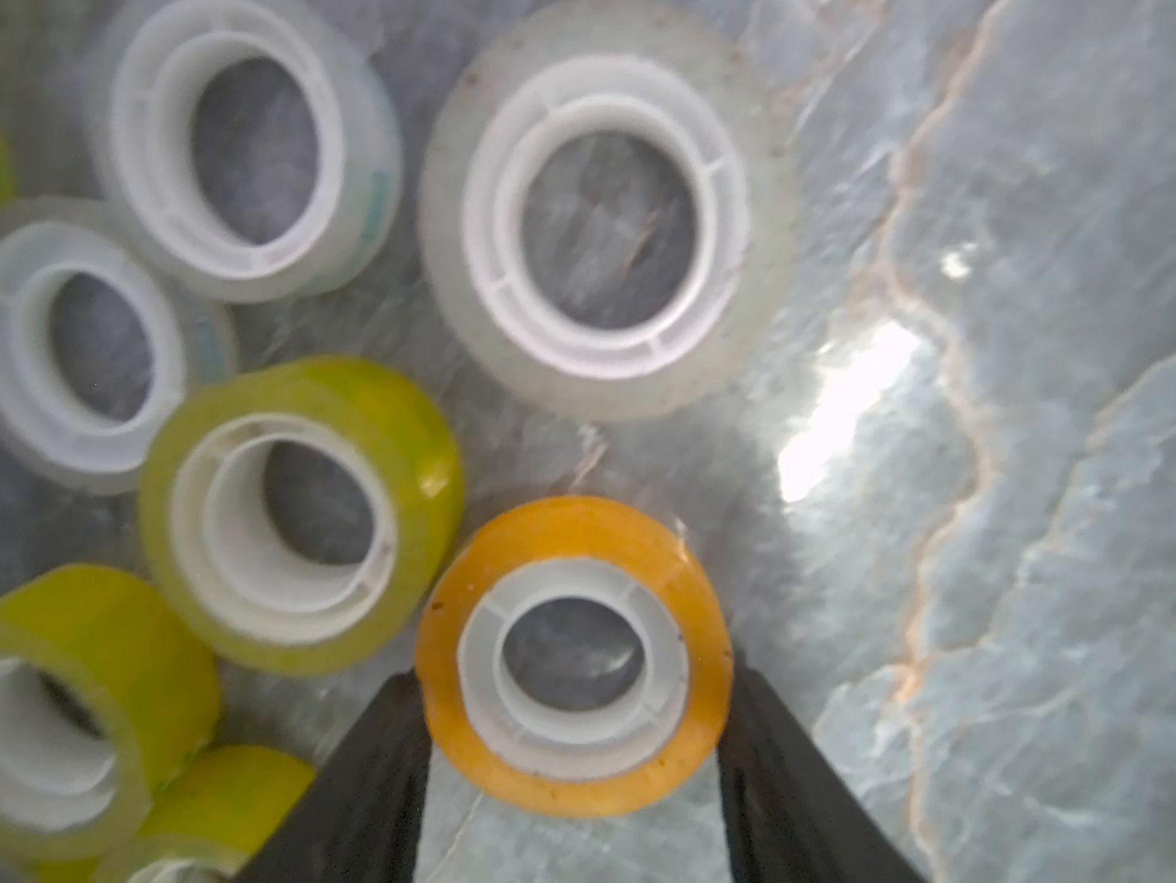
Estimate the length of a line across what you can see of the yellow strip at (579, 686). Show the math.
Actual span ≈ 5.4 cm
Opposite edges: (541, 500), (606, 815)
Span in pixels = √((606 - 541)² + (815 - 500)²) = 322 px
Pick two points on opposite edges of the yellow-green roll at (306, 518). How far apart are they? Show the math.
Actual span ≈ 5.1 cm
Opposite edges: (149, 562), (461, 475)
Span in pixels = √((461 - 149)² + (562 - 475)²) = 324 px
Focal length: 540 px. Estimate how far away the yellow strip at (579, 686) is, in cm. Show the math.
Depth = focal length × actual span / span in pixels = 540 × 5.4 / 322 = 9.1 cm
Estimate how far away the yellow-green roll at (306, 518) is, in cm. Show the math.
Depth = focal length × actual span / span in pixels = 540 × 5.1 / 324 = 8.5 cm
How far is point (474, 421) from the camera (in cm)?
9.2
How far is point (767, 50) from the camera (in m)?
0.076
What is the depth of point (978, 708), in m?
0.093
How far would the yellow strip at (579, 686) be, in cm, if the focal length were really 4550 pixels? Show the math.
Depth = focal length × actual span / span in pixels = 4550 × 5.4 / 322 = 76.3 cm
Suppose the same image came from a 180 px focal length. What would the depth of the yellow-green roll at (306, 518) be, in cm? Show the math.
Depth = focal length × actual span / span in pixels = 180 × 5.1 / 324 = 2.8 cm
